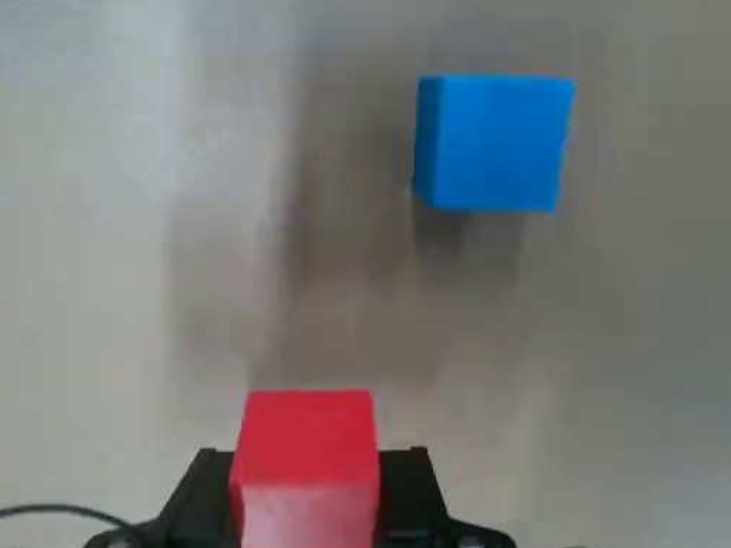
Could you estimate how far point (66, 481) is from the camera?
Around 216 mm.
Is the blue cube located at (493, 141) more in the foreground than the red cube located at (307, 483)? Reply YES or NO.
NO
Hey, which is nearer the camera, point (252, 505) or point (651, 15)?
Point (252, 505) is nearer the lens.
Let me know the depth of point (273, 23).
It's about 172 mm away.
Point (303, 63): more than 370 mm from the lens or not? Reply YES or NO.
NO
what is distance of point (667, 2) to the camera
Around 180 mm.
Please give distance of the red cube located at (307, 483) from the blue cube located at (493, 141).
Looks like 99 mm.
